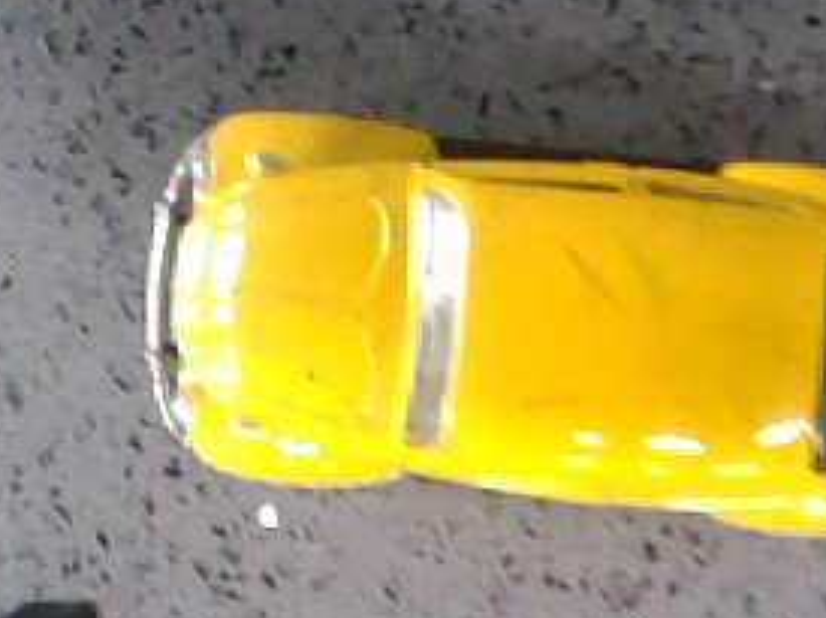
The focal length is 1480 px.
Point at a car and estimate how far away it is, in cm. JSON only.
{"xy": [752, 342], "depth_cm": 17.1}
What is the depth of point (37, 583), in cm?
21.3
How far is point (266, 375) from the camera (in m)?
0.18
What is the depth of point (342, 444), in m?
0.18
